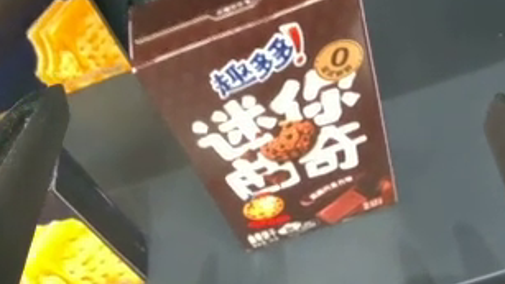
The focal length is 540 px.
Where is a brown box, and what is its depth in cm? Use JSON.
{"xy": [250, 43], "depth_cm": 20.4}
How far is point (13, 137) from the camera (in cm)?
10.4
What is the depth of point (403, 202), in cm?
30.8
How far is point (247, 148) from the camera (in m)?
0.24
